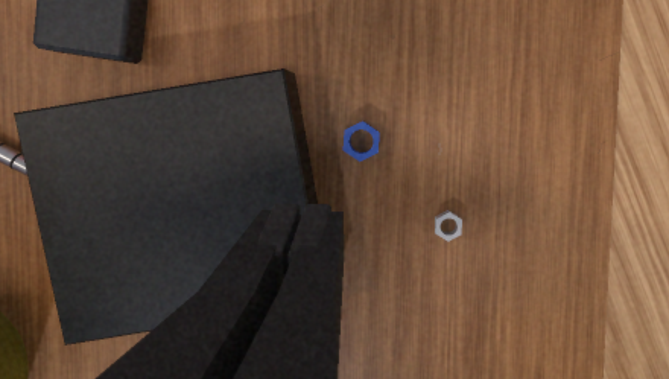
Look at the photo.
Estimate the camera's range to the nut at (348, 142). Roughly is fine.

approx. 188 mm

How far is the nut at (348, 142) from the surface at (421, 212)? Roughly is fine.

approx. 39 mm

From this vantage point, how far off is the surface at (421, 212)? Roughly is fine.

approx. 195 mm

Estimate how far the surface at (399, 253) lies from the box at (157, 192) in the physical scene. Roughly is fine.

approx. 89 mm

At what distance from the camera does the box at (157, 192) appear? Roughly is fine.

approx. 181 mm

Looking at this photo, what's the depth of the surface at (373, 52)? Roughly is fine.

approx. 189 mm

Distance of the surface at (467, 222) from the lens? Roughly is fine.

approx. 194 mm

